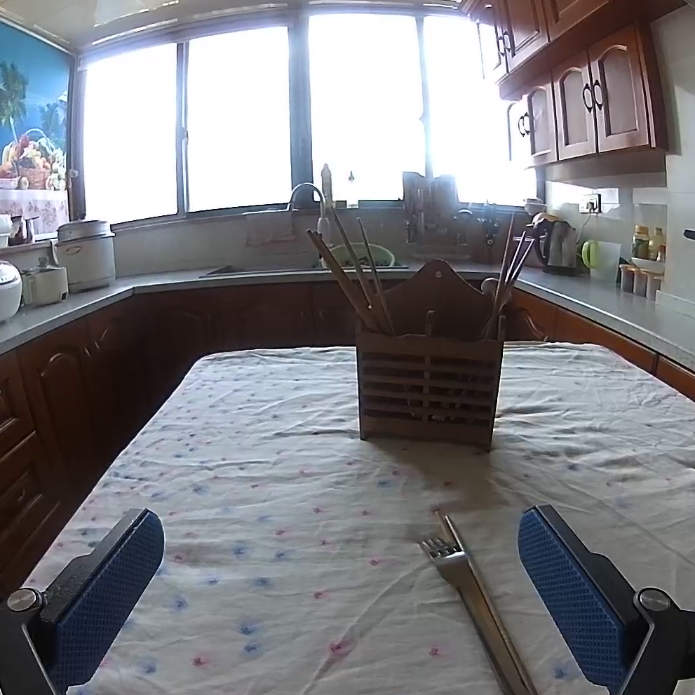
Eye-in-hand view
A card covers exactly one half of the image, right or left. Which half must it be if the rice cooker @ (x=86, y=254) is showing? Right
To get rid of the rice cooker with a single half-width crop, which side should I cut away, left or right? Left
